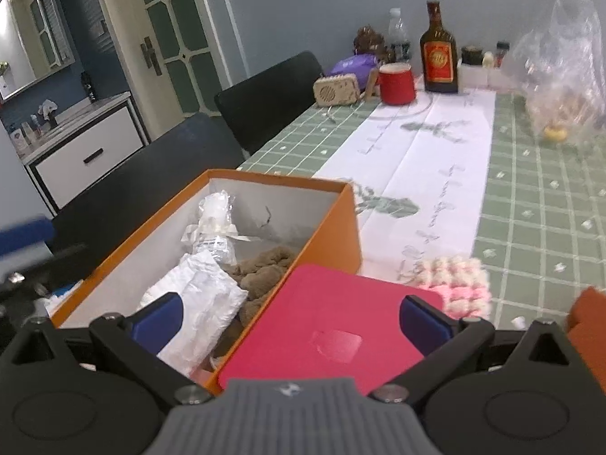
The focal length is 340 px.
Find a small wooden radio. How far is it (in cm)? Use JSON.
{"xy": [336, 91], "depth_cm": 82.7}
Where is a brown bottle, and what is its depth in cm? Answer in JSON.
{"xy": [438, 53], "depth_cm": 72.5}
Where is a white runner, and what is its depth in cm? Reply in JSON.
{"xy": [433, 165], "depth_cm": 53.8}
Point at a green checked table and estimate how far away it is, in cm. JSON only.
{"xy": [559, 201], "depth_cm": 39.1}
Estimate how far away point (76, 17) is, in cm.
160.1
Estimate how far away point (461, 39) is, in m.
0.81
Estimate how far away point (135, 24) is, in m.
1.57
